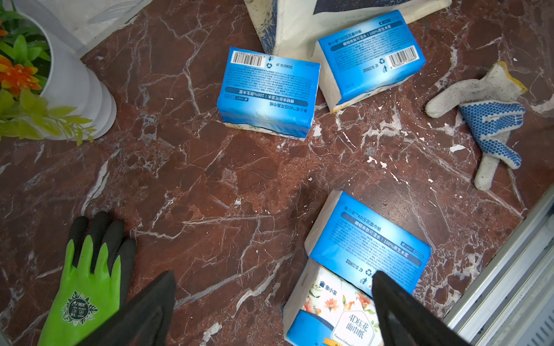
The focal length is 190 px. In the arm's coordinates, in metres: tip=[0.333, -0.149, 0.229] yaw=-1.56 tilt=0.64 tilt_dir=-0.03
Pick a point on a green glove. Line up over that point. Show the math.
Green glove: at (91, 296)
Where the gripper would land: (272, 229)
Offset right in the image ~ -0.258 m
Offset up in the image ~ -0.081 m
Image right, in the arm's axes = (cos(yaw), sin(yaw)) = (cos(-1.56), sin(-1.56)) = (0.011, -1.000)
Image up, in the arm's axes = (-sin(yaw), cos(yaw)) = (1.000, 0.011)
Move = offset right * image right + offset up * image up = -0.258 * (0.011, -1.000) + (-0.081) * (1.000, 0.011) = (-0.084, 0.257) m
New position = tip + move = (0.333, -0.149) + (-0.084, 0.257) = (0.249, 0.108) m
Length of the move = sqrt((-0.084)**2 + 0.257**2) = 0.270 m
Lined up to begin with (within 0.02 m)? 0.270 >= 0.02, so no
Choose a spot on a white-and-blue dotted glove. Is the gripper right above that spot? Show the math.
White-and-blue dotted glove: at (491, 117)
Where the gripper would land: (272, 229)
Offset right in the image ~ 0.359 m
Offset up in the image ~ 0.167 m
Image right, in the arm's axes = (cos(yaw), sin(yaw)) = (cos(-1.56), sin(-1.56)) = (0.011, -1.000)
Image up, in the arm's axes = (-sin(yaw), cos(yaw)) = (1.000, 0.011)
Move = offset right * image right + offset up * image up = 0.359 * (0.011, -1.000) + 0.167 * (1.000, 0.011) = (0.171, -0.357) m
New position = tip + move = (0.333, -0.149) + (0.171, -0.357) = (0.504, -0.506) m
Length of the move = sqrt(0.171**2 + (-0.357)**2) = 0.396 m
Lined up (within 0.02 m)? 0.396 >= 0.02, so no
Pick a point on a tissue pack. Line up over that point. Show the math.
Tissue pack: at (266, 101)
Where the gripper would land: (272, 229)
Offset right in the image ~ -0.008 m
Offset up in the image ~ 0.164 m
Image right, in the arm's axes = (cos(yaw), sin(yaw)) = (cos(-1.56), sin(-1.56)) = (0.011, -1.000)
Image up, in the arm's axes = (-sin(yaw), cos(yaw)) = (1.000, 0.011)
Move = offset right * image right + offset up * image up = -0.008 * (0.011, -1.000) + 0.164 * (1.000, 0.011) = (0.164, 0.010) m
New position = tip + move = (0.333, -0.149) + (0.164, 0.010) = (0.497, -0.139) m
Length of the move = sqrt(0.164**2 + 0.010**2) = 0.164 m
Lined up to begin with (within 0.02 m)? 0.164 >= 0.02, so no
